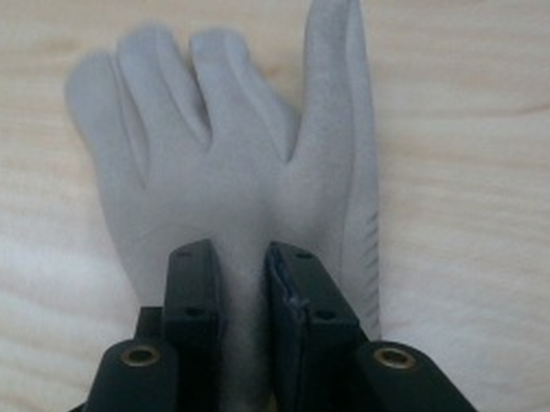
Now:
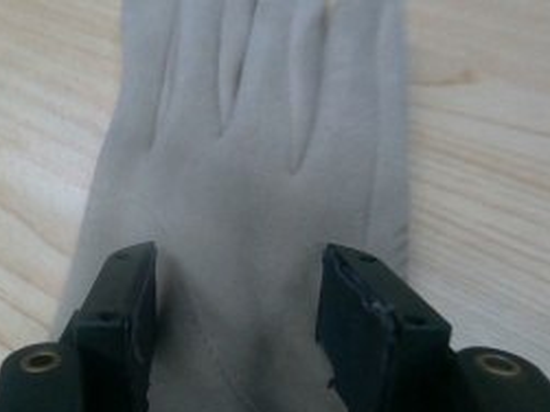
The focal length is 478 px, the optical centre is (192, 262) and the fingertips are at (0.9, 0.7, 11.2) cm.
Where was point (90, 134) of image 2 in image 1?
[59, 200]
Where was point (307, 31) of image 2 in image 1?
[244, 67]
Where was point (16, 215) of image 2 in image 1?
[10, 290]
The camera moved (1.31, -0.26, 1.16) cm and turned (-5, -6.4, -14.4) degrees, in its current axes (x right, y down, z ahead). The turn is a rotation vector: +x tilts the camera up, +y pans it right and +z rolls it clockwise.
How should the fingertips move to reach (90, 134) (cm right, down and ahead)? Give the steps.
Match in image 1: (59, 200)
Lens distortion: small
Corrected for the turn = (59, 200) rotated by (5, 6.4, 14.4) degrees = (137, 135)
Disparity in x = 137 - 90 = 47 px
Pixels from centre = 137 - 192 = -55 px
Depth = (focal length * move right - pixels from centre * move ahead) / disparity = (478 * 1.31 - (-55) * 1.16) / 47 = (626.18 - (-63.8)) / 47 = 689.98 / 47 = 14.7 cm
Right of the camera = (x - centre x) * depth / focal length = (90 - 192) * 14.7 / 478 = -3.1 cm
Down from the camera = (y - centre y) * depth / focal length = (134 - 262) * 14.7 / 478 = -3.9 cm
From the fingertips = (right, down, depth) - fingertips = (-3.1, -3.9, 14.7) - (0.9, 0.7, 11.2) = (-4.0, -4.6, 3.5) cm
Between the fingers? no
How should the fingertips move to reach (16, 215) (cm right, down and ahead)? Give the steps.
Match in image 1: (10, 290)
Lens distortion: small
Corrected for the turn = (10, 290) rotated by (5, 6.4, 14.4) degrees = (72, 210)
Disparity in x = 72 - 16 = 56 px
Pixels from centre = 72 - 192 = -120 px
Depth = (focal length * move right - pixels from centre * move ahead) / disparity = (478 * 1.31 - (-120) * 1.16) / 56 = (626.18 - (-139.2)) / 56 = 765.38 / 56 = 13.7 cm
Right of the camera = (x - centre x) * depth / focal length = (16 - 192) * 13.7 / 478 = -5.0 cm
Down from the camera = (y - centre y) * depth / focal length = (215 - 262) * 13.7 / 478 = -1.3 cm
From the fingertips = (right, down, depth) - fingertips = (-5.0, -1.3, 13.7) - (0.9, 0.7, 11.2) = (-5.9, -2.0, 2.5) cm
Between the fingers? no
